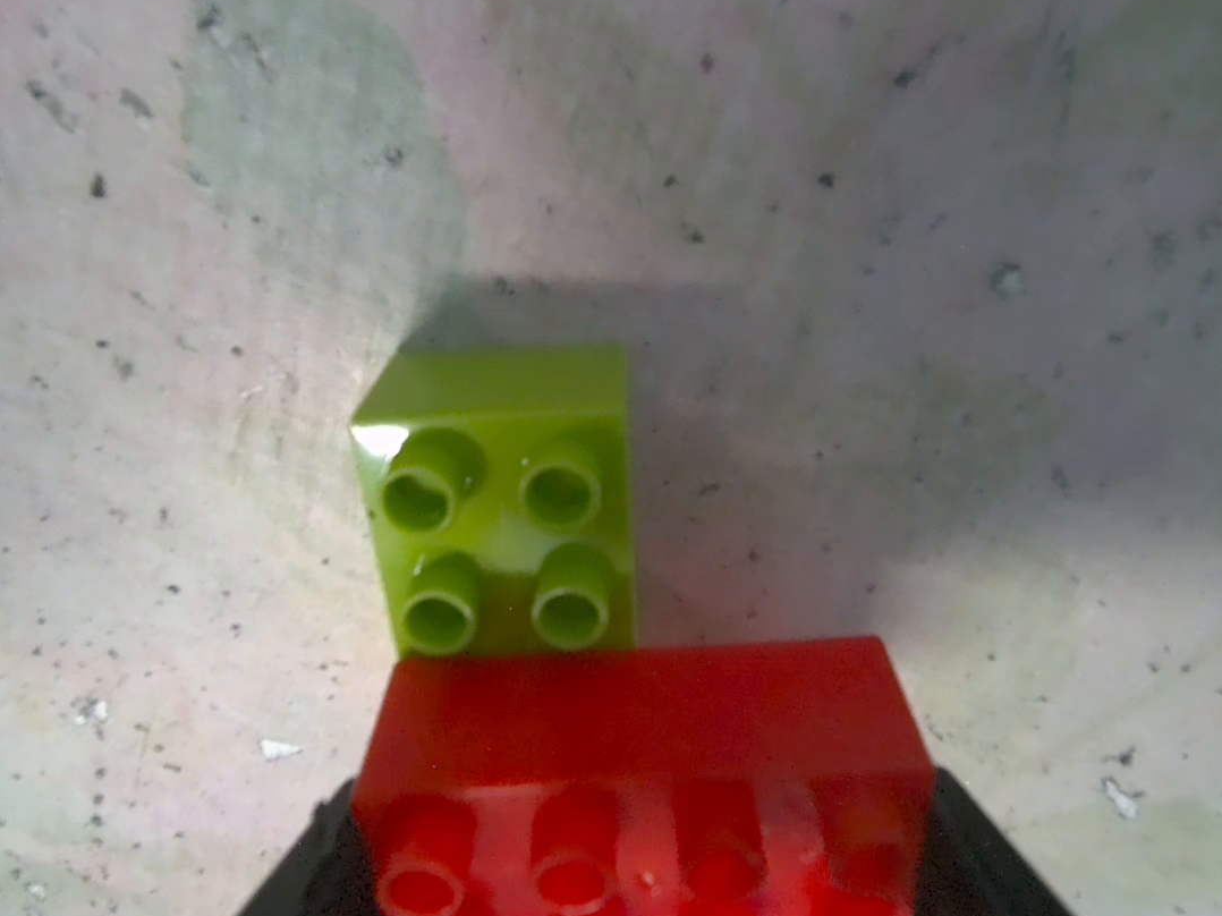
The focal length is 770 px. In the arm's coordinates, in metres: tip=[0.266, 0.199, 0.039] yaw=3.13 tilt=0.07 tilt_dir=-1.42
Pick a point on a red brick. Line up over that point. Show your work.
Red brick: pixel (646, 711)
Spot straight below the gripper: (632, 803)
Offset right in the image ~ 0.002 m
Offset up in the image ~ 0.018 m
Image right, in the arm's axes = (cos(yaw), sin(yaw)) = (cos(3.13), sin(3.13)) = (-1.000, 0.012)
Image up, in the arm's axes = (-sin(yaw), cos(yaw)) = (-0.012, -1.000)
Move = offset right * image right + offset up * image up = 0.002 * (-1.000, 0.012) + 0.018 * (-0.012, -1.000) = (-0.002, -0.018) m
New position = tip + move = (0.266, 0.199) + (-0.002, -0.018) = (0.264, 0.181) m
Length of the move = sqrt((-0.002)**2 + (-0.018)**2) = 0.018 m
Lined up before moving (within 0.02 m)? 0.018 < 0.02, so yes
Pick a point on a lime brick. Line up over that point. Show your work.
Lime brick: pixel (505, 486)
Spot straight below the gripper: (632, 803)
Offset right in the image ~ -0.014 m
Offset up in the image ~ 0.040 m
Image right, in the arm's axes = (cos(yaw), sin(yaw)) = (cos(3.13), sin(3.13)) = (-1.000, 0.012)
Image up, in the arm's axes = (-sin(yaw), cos(yaw)) = (-0.012, -1.000)
Move = offset right * image right + offset up * image up = -0.014 * (-1.000, 0.012) + 0.040 * (-0.012, -1.000) = (0.014, -0.040) m
New position = tip + move = (0.266, 0.199) + (0.014, -0.040) = (0.280, 0.159) m
Length of the move = sqrt(0.014**2 + (-0.040)**2) = 0.042 m
Lined up before moving (within 0.02 m)? 0.042 >= 0.02, so no
